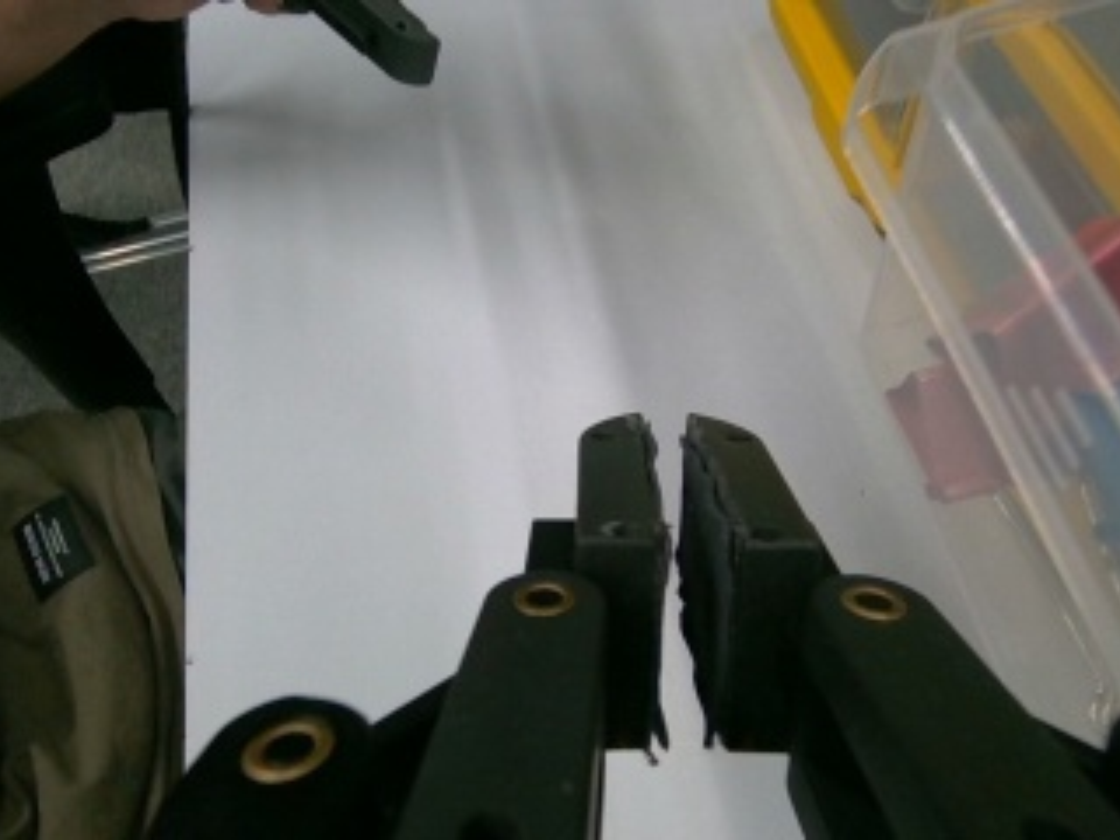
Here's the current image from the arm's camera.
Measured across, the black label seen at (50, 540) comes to 3 centimetres.
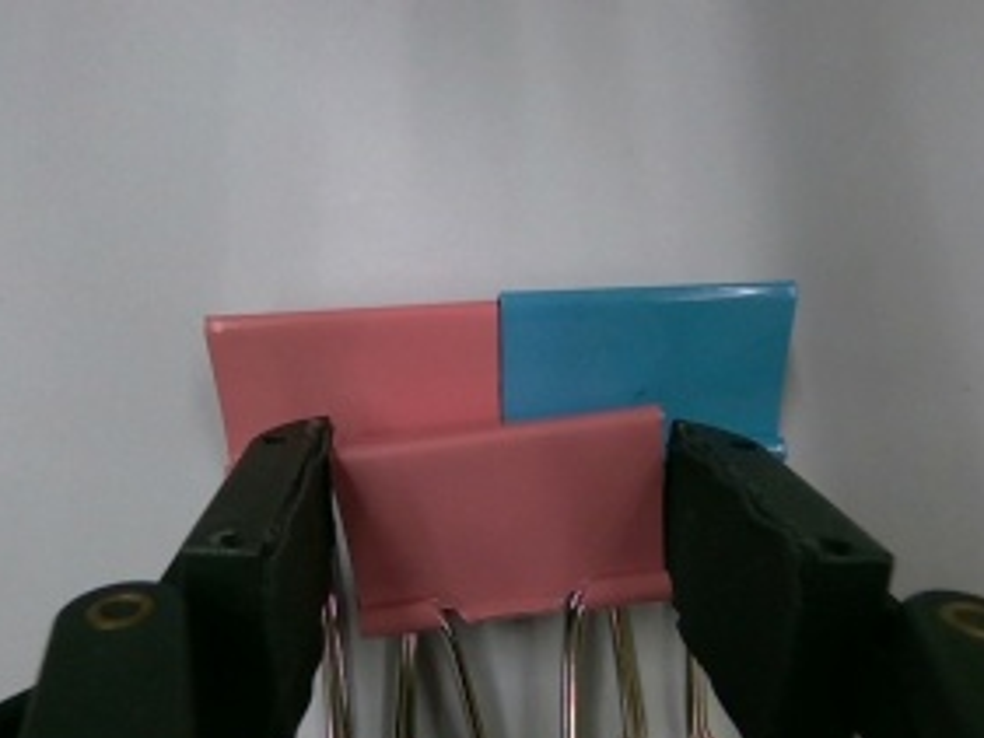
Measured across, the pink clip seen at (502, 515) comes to 2 centimetres.
